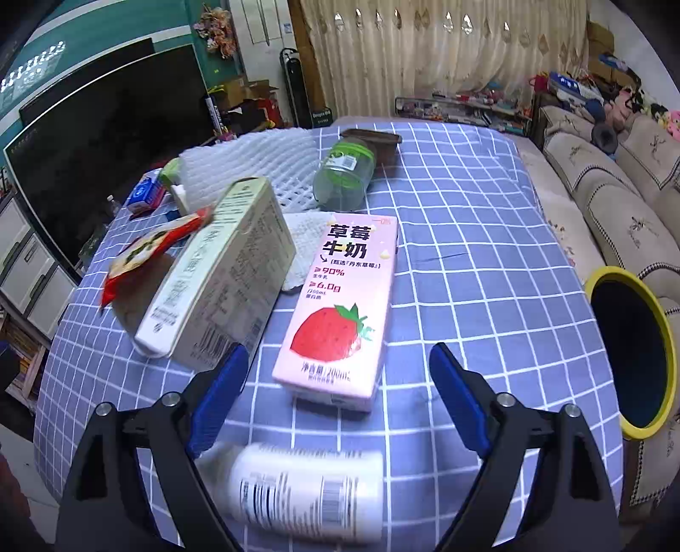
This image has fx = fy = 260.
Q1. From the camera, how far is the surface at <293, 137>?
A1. Roughly 24.0cm from the viewpoint.

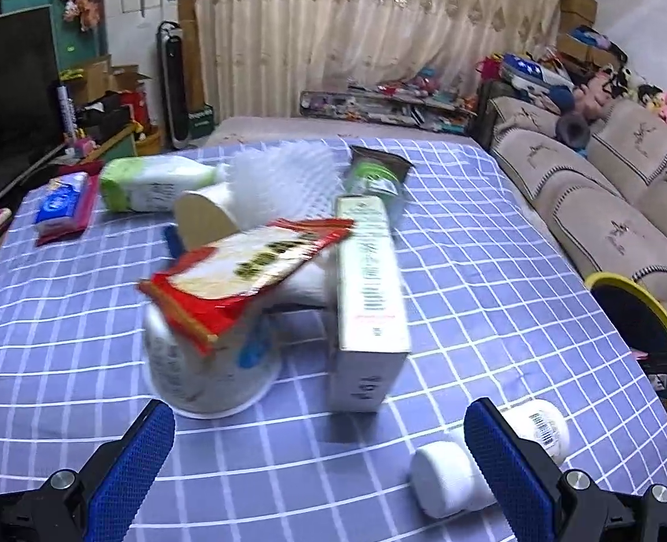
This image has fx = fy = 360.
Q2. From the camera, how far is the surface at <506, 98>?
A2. Roughly 189.1cm from the viewpoint.

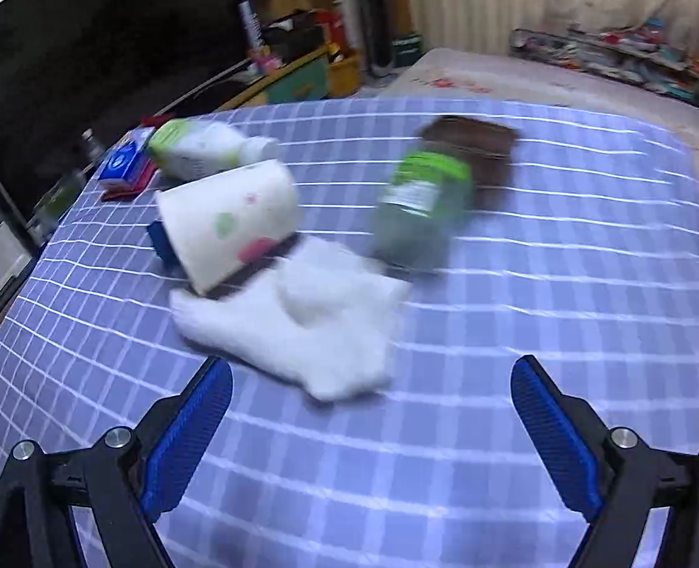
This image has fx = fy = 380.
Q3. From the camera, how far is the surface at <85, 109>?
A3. Roughly 108.7cm from the viewpoint.

